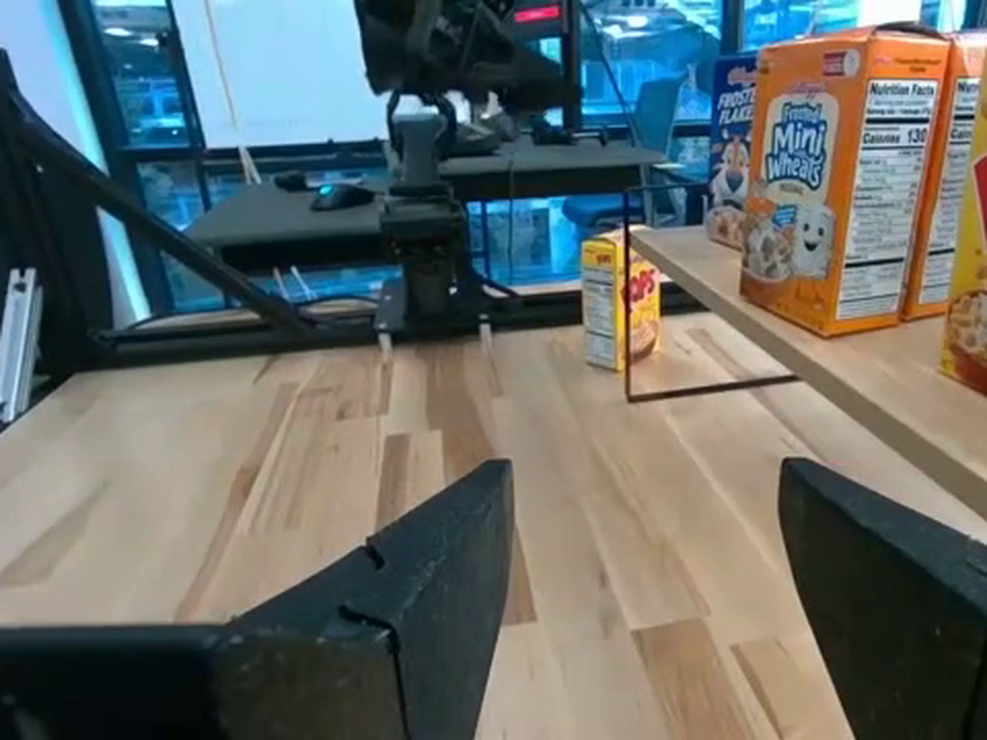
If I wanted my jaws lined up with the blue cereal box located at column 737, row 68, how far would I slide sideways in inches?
right by 3.2

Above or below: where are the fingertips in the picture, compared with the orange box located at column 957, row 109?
below

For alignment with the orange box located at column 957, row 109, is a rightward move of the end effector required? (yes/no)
yes

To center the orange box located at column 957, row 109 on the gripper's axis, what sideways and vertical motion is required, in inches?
right by 5.4 and up by 2.4

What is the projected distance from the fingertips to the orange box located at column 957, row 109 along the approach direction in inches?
7.7

